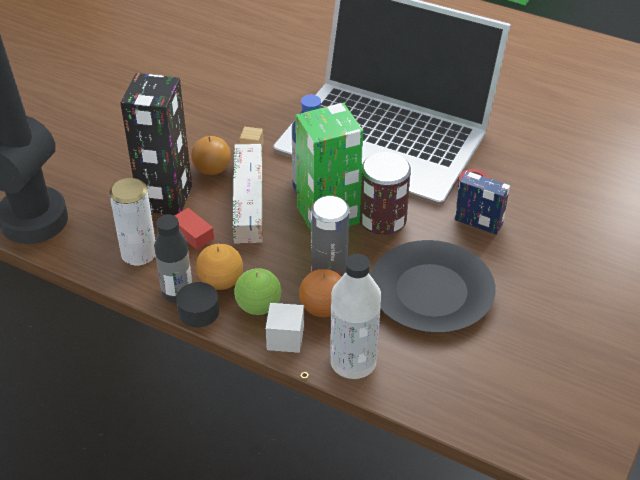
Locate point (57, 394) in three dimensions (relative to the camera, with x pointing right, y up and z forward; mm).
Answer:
(-640, -377, 2451)

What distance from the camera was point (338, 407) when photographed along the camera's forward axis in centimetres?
134.3

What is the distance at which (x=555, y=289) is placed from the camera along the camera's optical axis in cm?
146.5

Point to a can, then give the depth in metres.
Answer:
(133, 221), 1.428 metres

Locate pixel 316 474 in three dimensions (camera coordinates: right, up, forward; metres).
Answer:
(-0.008, -0.535, 2.294)

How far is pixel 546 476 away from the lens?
1.242 m

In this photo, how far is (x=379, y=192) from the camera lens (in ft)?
4.856

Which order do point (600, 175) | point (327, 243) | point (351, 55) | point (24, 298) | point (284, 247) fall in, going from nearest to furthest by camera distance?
point (327, 243), point (284, 247), point (600, 175), point (351, 55), point (24, 298)

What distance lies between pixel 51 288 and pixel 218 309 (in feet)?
4.603

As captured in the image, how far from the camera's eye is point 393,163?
149.6cm

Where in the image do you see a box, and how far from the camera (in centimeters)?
(328, 159), 144.5 centimeters

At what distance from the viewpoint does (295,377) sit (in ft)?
4.430

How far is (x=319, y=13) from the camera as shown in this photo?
6.533 feet

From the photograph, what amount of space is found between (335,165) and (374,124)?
0.284 m

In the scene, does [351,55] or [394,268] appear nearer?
[394,268]

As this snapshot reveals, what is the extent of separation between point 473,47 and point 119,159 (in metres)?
0.615

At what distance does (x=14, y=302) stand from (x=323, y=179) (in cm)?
147.0

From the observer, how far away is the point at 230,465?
7.579 ft

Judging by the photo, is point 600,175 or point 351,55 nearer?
point 600,175
